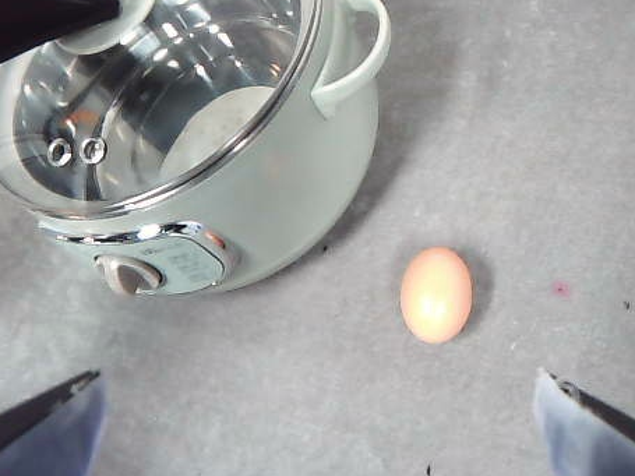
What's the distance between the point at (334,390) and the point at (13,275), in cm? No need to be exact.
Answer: approximately 31 centimetres
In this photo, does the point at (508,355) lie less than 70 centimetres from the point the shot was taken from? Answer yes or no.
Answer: yes
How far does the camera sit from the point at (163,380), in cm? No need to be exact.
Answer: approximately 44 centimetres
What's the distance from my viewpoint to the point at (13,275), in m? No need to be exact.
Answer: approximately 0.54 metres
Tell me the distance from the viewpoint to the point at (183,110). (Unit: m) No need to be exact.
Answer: approximately 0.50 metres
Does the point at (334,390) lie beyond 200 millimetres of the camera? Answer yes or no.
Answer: yes
